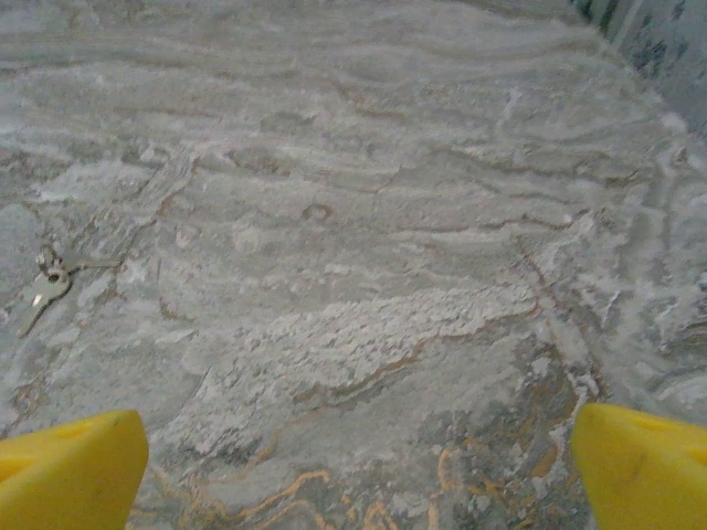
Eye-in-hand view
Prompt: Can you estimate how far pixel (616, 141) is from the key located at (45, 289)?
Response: Just about 0.306 m.

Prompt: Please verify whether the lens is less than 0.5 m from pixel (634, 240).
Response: yes

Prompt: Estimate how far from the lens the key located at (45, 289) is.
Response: The depth is 0.181 m.

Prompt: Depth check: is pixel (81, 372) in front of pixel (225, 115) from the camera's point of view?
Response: yes

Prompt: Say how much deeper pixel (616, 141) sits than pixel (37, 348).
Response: Pixel (616, 141) is farther by 0.088 m.

